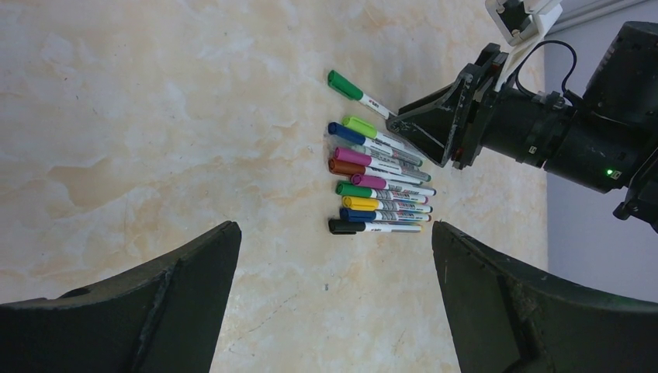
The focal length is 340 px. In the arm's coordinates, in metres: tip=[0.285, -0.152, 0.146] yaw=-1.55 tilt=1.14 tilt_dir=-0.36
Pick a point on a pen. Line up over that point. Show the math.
Pen: at (341, 227)
Spot straight below the gripper: (223, 230)
Gap right in the picture ≈ 0.110 m
Gap up in the picture ≈ 0.004 m
Picture right, in the arm's axes = (cos(yaw), sin(yaw)) = (cos(-1.55), sin(-1.55)) = (0.021, -1.000)
Picture up, in the arm's axes = (-sin(yaw), cos(yaw)) = (1.000, 0.021)
Move = gap right × picture right + gap up × picture up = 0.110 × (0.021, -1.000) + 0.004 × (1.000, 0.021) = (0.006, -0.110) m
New position = tip + move = (0.285, -0.152) + (0.006, -0.110) = (0.291, -0.262) m
Distance to move = √(0.006² + (-0.110)²) = 0.110 m
Lined up already (within 0.02 m)? 0.110 ≥ 0.02, so no
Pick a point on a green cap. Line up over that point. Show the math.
Green cap: at (339, 83)
Spot straight below the gripper: (223, 230)
Gap right in the picture ≈ 0.103 m
Gap up in the picture ≈ 0.141 m
Picture right, in the arm's axes = (cos(yaw), sin(yaw)) = (cos(-1.55), sin(-1.55)) = (0.021, -1.000)
Picture up, in the arm's axes = (-sin(yaw), cos(yaw)) = (1.000, 0.021)
Move = gap right × picture right + gap up × picture up = 0.103 × (0.021, -1.000) + 0.141 × (1.000, 0.021) = (0.143, -0.100) m
New position = tip + move = (0.285, -0.152) + (0.143, -0.100) = (0.428, -0.252) m
Distance to move = √(0.143² + (-0.100)²) = 0.174 m
Lined up already (within 0.02 m)? 0.174 ≥ 0.02, so no
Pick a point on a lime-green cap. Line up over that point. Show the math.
Lime-green cap: at (357, 124)
Spot straight below the gripper: (223, 230)
Gap right in the picture ≈ 0.126 m
Gap up in the picture ≈ 0.104 m
Picture right, in the arm's axes = (cos(yaw), sin(yaw)) = (cos(-1.55), sin(-1.55)) = (0.021, -1.000)
Picture up, in the arm's axes = (-sin(yaw), cos(yaw)) = (1.000, 0.021)
Move = gap right × picture right + gap up × picture up = 0.126 × (0.021, -1.000) + 0.104 × (1.000, 0.021) = (0.107, -0.124) m
New position = tip + move = (0.285, -0.152) + (0.107, -0.124) = (0.392, -0.276) m
Distance to move = √(0.107² + (-0.124)²) = 0.164 m
Lined up already (within 0.02 m)? 0.164 ≥ 0.02, so no
